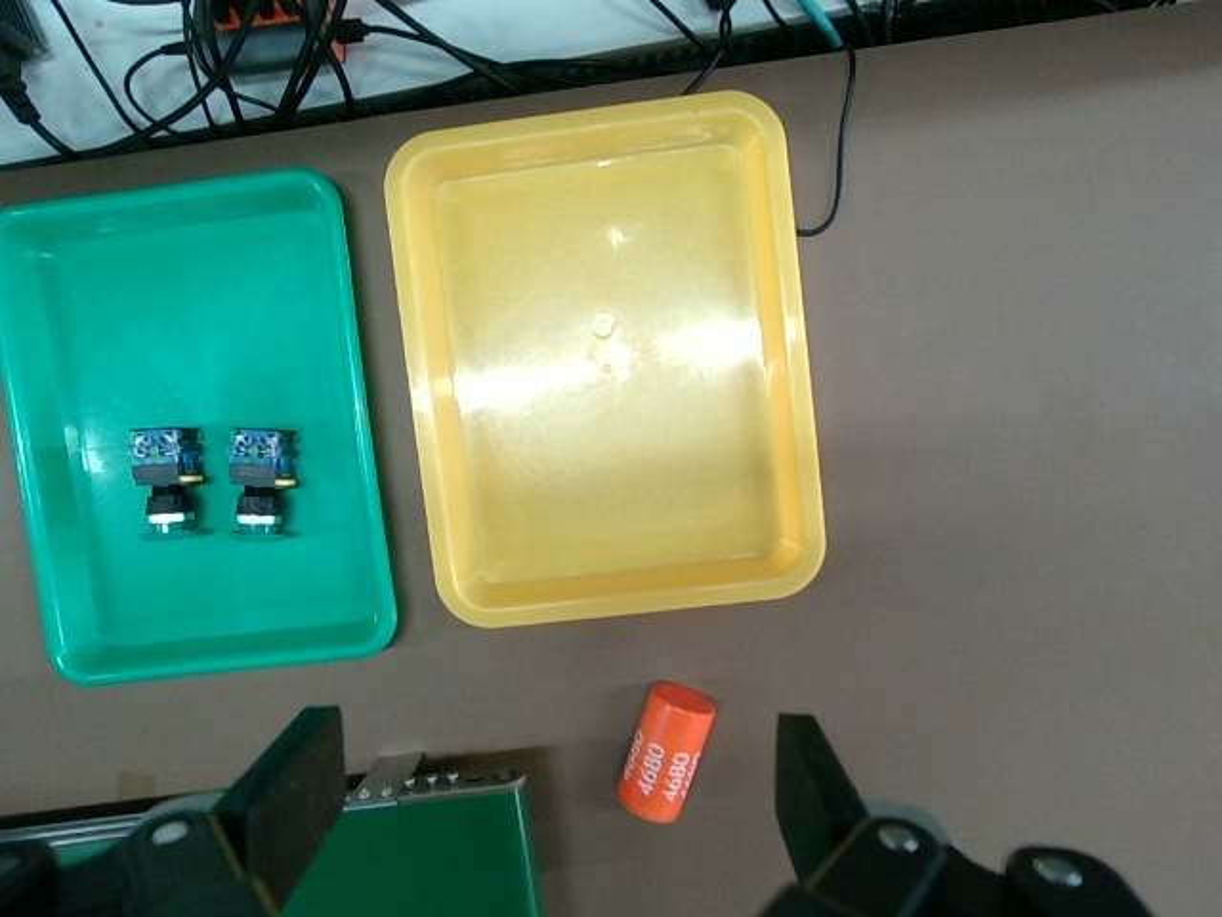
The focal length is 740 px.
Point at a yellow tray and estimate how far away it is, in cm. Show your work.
Pixel: (596, 262)
Endpoints: (578, 111), (636, 612)
Apparent span = sqrt((636 - 578)^2 + (612 - 111)^2) = 504 px
True span ≈ 33.4 cm
Distance = focal length * true span / apparent span = 740 * 33.4 / 504 = 49.0 cm
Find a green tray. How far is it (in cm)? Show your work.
Pixel: (180, 304)
Endpoints: (156, 187), (222, 670)
Apparent span = sqrt((222 - 156)^2 + (670 - 187)^2) = 487 px
True span ≈ 33.5 cm
Distance = focal length * true span / apparent span = 740 * 33.5 / 487 = 50.9 cm
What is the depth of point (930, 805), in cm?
52.8
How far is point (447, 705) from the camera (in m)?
0.536
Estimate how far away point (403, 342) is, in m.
0.495
